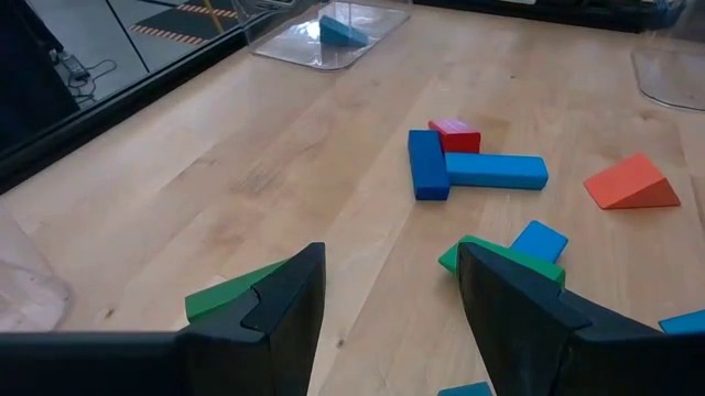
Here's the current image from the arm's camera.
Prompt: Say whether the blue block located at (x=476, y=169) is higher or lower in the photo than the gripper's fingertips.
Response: higher

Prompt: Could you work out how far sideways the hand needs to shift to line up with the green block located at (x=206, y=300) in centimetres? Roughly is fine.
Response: left 9 centimeters

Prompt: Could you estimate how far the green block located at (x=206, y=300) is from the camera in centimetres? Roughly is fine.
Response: 19 centimeters

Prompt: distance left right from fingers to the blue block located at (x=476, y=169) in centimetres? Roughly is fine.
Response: right 8 centimeters

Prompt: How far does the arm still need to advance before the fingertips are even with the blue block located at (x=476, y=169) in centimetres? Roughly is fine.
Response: 17 centimeters

